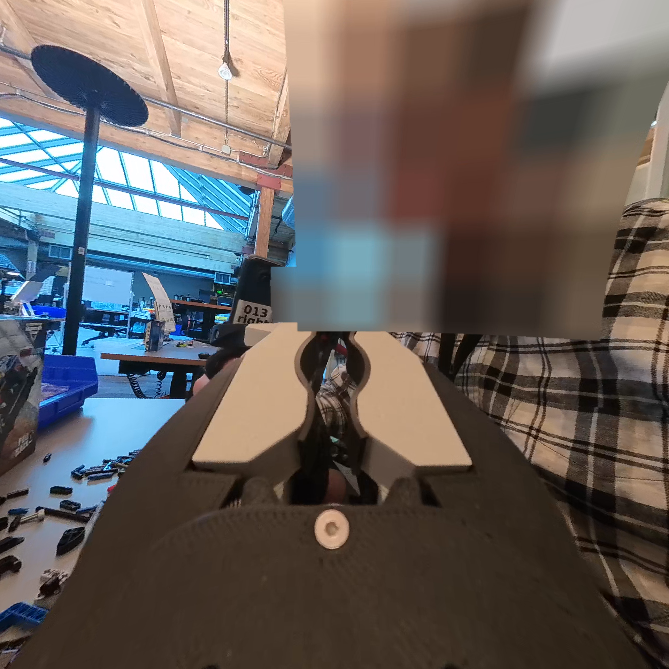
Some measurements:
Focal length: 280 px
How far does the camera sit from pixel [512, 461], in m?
~0.064m

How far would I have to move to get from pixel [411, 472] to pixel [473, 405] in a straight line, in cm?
~2.9cm

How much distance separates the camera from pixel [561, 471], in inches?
~7.7in

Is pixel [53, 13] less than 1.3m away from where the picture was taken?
no

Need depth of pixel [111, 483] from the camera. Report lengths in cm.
~35.0cm

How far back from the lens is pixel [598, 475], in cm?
~18.0cm

